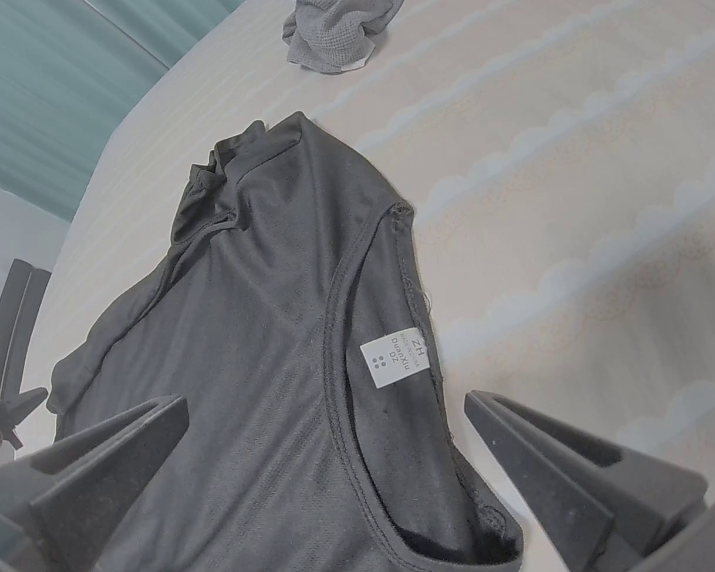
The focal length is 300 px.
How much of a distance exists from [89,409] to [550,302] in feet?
1.57

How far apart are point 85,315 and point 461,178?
1.881 feet

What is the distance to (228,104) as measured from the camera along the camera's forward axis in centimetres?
37.5

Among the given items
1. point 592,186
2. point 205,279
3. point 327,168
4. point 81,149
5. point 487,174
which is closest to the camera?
point 592,186

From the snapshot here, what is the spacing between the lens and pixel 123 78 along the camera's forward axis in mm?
1055

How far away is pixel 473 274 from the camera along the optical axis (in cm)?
15.3

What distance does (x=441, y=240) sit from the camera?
0.17 meters

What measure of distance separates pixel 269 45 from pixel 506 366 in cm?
54.6

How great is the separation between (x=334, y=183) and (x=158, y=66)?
1.64 meters

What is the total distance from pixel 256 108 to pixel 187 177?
0.13m

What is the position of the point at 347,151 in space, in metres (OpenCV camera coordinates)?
(-0.006, -0.099, 0.213)

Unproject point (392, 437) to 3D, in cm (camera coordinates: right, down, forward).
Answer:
(1.8, 7.3, 14.2)

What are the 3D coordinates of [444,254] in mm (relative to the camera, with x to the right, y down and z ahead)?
(48, -16, 163)

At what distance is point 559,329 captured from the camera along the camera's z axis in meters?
0.13

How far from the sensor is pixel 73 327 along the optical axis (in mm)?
411

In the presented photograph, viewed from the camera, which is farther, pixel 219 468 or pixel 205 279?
pixel 205 279

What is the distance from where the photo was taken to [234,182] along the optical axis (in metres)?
0.25

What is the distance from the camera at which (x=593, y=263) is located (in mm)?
126

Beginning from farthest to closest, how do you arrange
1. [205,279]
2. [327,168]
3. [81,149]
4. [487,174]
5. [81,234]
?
[81,149], [81,234], [205,279], [327,168], [487,174]

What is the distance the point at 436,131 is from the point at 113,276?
471 mm

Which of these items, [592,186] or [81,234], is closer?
[592,186]

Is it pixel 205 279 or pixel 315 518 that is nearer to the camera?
pixel 315 518

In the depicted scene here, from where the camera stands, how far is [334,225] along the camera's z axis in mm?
196
